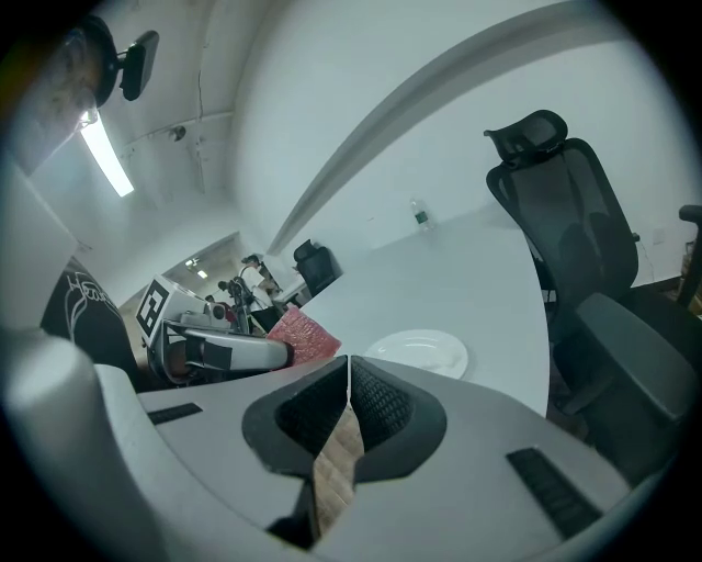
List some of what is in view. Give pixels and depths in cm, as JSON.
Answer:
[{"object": "meat", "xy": [306, 335], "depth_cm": 13.1}]

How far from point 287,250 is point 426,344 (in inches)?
98.42

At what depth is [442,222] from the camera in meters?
0.889

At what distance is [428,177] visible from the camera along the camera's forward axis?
0.802 m

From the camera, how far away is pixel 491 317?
21.1 centimetres

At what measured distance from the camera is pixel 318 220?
160.6 centimetres

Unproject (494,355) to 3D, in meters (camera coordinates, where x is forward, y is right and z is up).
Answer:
(0.162, 0.182, -0.099)

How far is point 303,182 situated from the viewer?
1.244 meters

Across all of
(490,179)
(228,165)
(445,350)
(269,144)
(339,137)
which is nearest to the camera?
(445,350)

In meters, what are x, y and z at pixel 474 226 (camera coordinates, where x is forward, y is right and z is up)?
(0.571, 0.502, 0.209)

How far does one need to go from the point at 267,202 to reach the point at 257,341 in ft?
7.028

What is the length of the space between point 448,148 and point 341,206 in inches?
35.13

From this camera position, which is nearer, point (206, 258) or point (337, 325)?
point (337, 325)

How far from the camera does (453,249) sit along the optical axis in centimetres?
50.6

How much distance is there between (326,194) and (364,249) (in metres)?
0.590

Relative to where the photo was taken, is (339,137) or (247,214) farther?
(247,214)

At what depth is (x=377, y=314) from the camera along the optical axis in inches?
16.85

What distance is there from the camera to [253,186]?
1.786 m
